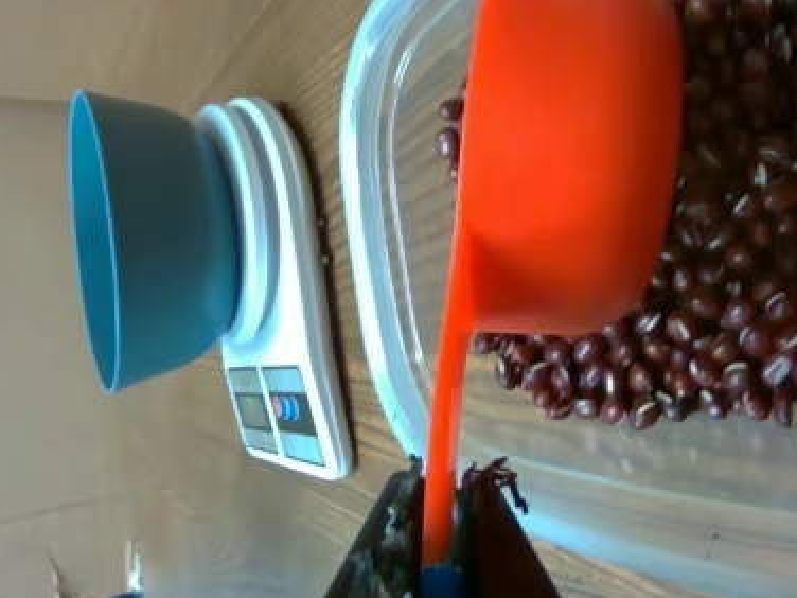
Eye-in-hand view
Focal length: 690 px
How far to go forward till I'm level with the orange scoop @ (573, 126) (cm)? around 2.7 cm
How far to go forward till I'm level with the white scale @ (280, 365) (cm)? around 24.7 cm
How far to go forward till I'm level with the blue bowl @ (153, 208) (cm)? around 23.4 cm
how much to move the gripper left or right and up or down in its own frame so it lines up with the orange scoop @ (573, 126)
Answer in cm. 1.6 cm right; 4.7 cm up
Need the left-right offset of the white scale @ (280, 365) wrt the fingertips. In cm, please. 10.1 cm left
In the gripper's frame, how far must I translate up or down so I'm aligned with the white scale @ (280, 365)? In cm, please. 14.0 cm down
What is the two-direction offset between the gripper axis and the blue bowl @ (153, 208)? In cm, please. 14.8 cm left; 4.3 cm down
